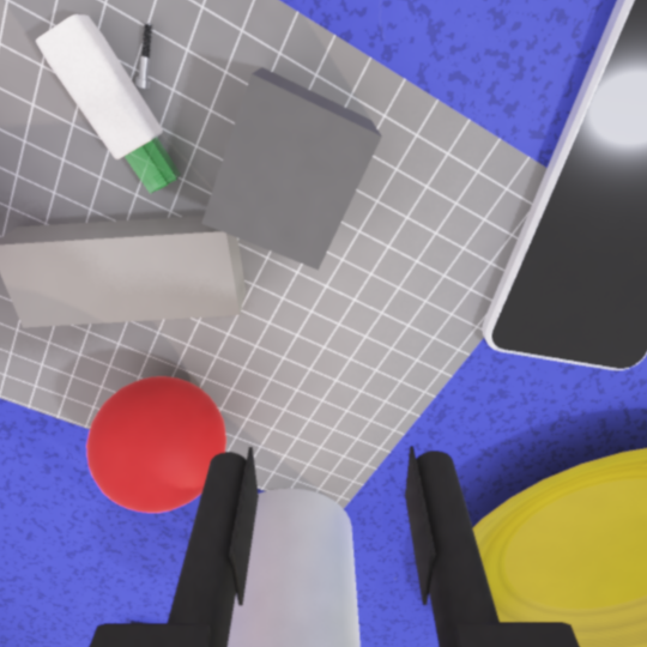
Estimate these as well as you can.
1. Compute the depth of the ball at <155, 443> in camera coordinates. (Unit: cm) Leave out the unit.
18.8
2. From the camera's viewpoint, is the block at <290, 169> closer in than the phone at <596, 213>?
yep
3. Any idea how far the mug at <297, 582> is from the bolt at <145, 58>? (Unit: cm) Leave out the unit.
21.9
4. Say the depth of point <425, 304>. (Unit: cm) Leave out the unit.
21.5
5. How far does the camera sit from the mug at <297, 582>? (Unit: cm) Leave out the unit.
22.5
